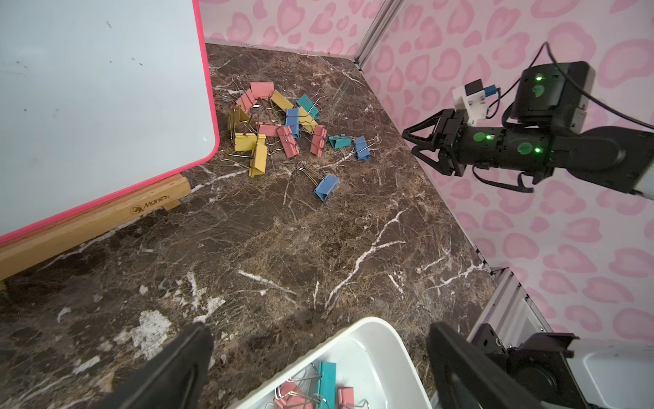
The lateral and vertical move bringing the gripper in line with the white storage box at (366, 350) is sixty-seven millimetres to the right and two hundred thirty-three millimetres down.
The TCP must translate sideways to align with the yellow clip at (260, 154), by ninety-five millimetres to the left.
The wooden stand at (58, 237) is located two hundred forty-four millimetres from the end effector's fingertips.
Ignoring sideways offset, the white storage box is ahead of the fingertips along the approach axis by one hundred forty millimetres.
